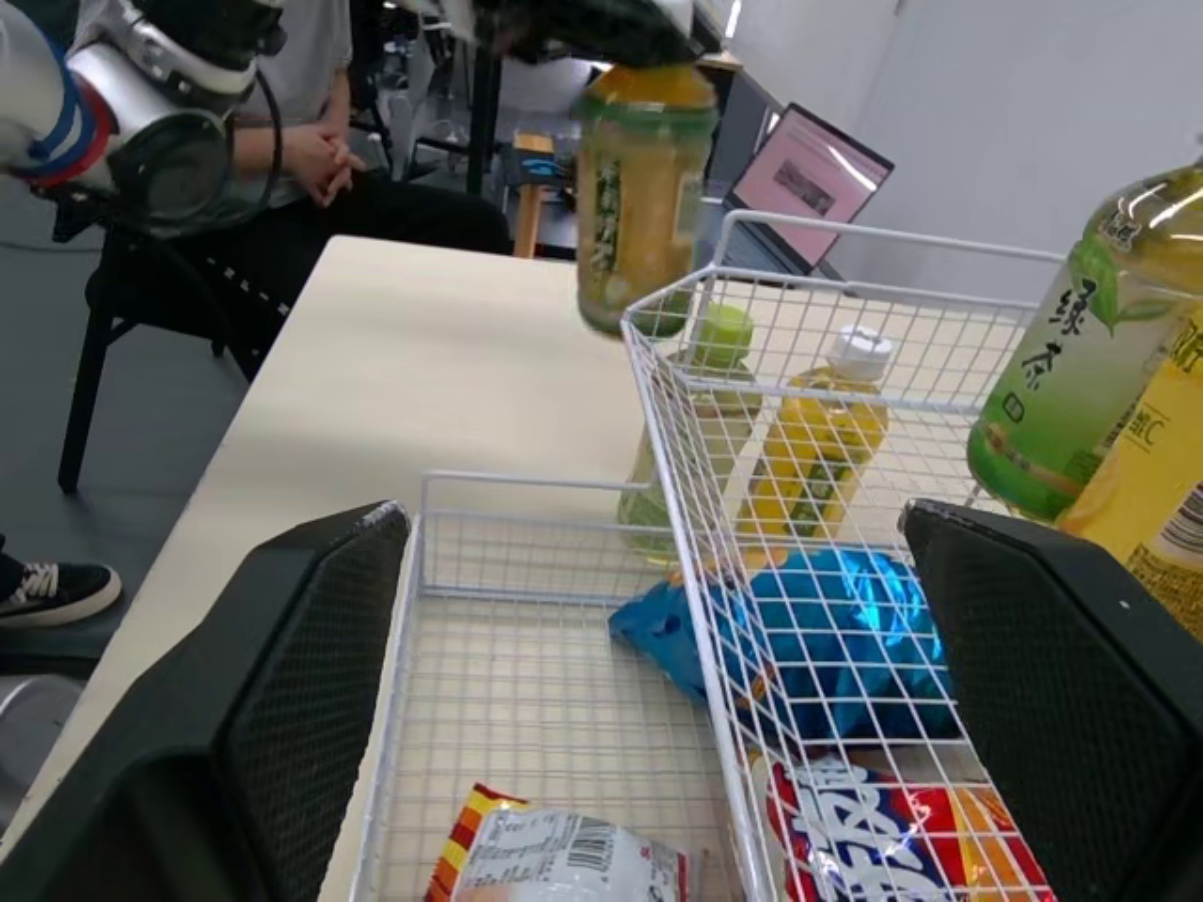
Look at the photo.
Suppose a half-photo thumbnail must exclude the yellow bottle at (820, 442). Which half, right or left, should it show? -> left
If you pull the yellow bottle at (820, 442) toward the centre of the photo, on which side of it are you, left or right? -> left
